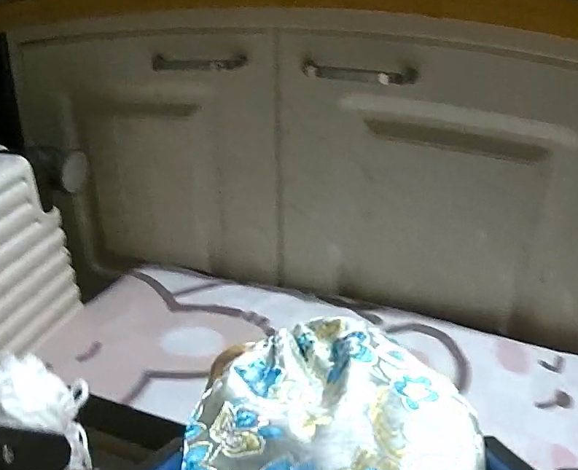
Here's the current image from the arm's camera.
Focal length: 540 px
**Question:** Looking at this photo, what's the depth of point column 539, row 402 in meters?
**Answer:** Around 0.44 metres.

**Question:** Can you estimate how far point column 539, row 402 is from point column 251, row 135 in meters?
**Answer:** Around 0.38 metres.

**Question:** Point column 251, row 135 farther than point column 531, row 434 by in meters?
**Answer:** Around 0.14 metres.

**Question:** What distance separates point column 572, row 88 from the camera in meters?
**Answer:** Around 0.41 metres.

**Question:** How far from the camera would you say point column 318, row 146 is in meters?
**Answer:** Around 0.53 metres.

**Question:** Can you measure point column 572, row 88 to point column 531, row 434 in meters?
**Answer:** Around 0.30 metres.

